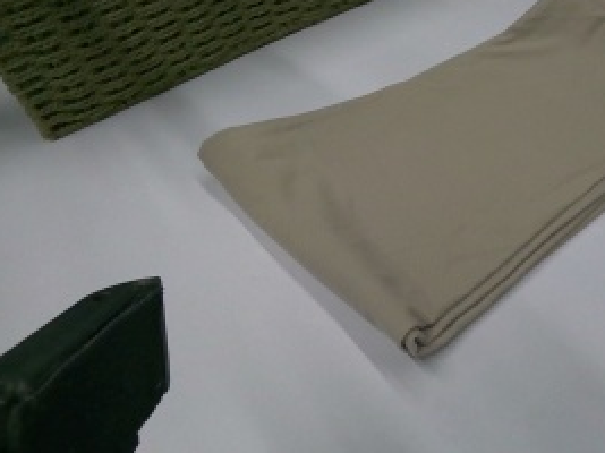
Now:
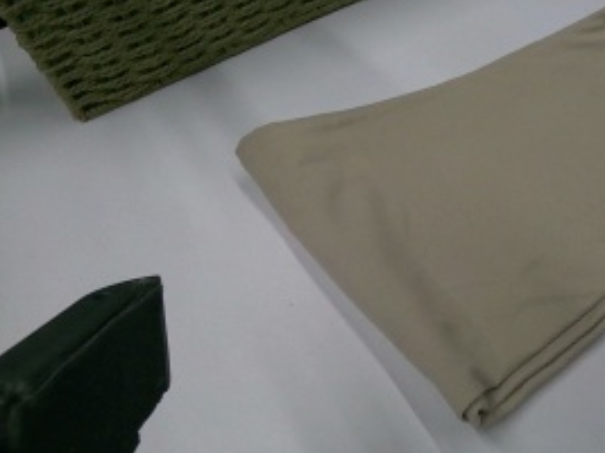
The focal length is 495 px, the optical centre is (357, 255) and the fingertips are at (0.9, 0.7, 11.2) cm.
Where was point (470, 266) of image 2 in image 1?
[407, 232]
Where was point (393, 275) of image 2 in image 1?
[340, 242]
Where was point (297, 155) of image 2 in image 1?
[254, 153]
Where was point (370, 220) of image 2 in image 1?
[319, 201]
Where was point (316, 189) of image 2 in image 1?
[271, 179]
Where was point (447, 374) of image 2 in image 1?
[387, 313]
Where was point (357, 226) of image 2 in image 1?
[308, 206]
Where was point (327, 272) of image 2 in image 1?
[283, 247]
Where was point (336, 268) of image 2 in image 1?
[291, 241]
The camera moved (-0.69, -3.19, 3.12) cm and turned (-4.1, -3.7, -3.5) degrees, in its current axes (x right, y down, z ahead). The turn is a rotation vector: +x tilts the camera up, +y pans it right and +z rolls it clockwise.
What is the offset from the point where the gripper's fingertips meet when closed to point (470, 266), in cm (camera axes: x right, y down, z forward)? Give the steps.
In image 1: (407, 232)
Lens distortion: small
With the camera's turn undone = (407, 232) rotated by (4.1, 3.7, 3.5) degrees = (442, 200)
Shift in y = 200 - 266 = -66 px
Pixels from centre = 200 - 255 = -55 px
Depth = (focal length * move down - pixels from centre * move ahead) / shift = (495 * (-3.19) - (-55) * 3.12) / (-66) = (-1579.05 - (-171.6)) / (-66) = -1407.45 / (-66) = 21.3 cm
Right of the camera = (x - centre x) * depth / focal length = (470 - 357) * 21.3 / 495 = 4.9 cm
Down from the camera = (y - centre y) * depth / focal length = (266 - 255) * 21.3 / 495 = 0.5 cm
Offset = (right, down, depth) - fingertips = (4.9, 0.5, 21.3) - (0.9, 0.7, 11.2) = (4.0, -0.2, 10.1) cm
Would closing now pinch that exact spot? no
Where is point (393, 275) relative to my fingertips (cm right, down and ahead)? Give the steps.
In image 1: (340, 242)
Lens distortion: small
With the camera's turn undone = (340, 242) rotated by (4.1, 3.7, 3.5) degrees = (374, 206)
Shift in y = 206 - 275 = -69 px
Pixels from centre = 206 - 255 = -49 px
Depth = (focal length * move down - pixels from centre * move ahead) / shift = (495 * (-3.19) - (-49) * 3.12) / (-69) = (-1579.05 - (-152.88)) / (-69) = -1426.17 / (-69) = 20.7 cm
Right of the camera = (x - centre x) * depth / focal length = (393 - 357) * 20.7 / 495 = 1.5 cm
Down from the camera = (y - centre y) * depth / focal length = (275 - 255) * 20.7 / 495 = 0.8 cm
Offset = (right, down, depth) - fingertips = (1.5, 0.8, 20.7) - (0.9, 0.7, 11.2) = (0.6, 0.1, 9.5) cm
Would closing now pinch that exact spot? no
